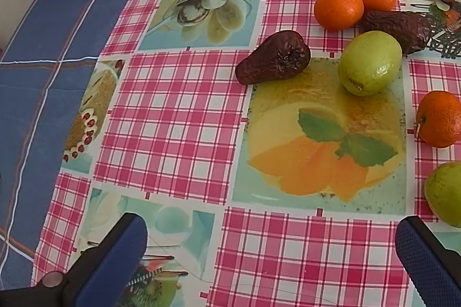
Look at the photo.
Prompt: Looking at a see-through print of this image from the printed side, is the green fruit seen at (370, 61) to the right or left of the long dark wrinkled fruit seen at (283, 54)?
Response: right

Prompt: Which direction would be a mistaken instruction for sliding from the long dark wrinkled fruit seen at (283, 54) over to the green fruit seen at (370, 61) in this image, left or right?
Response: left

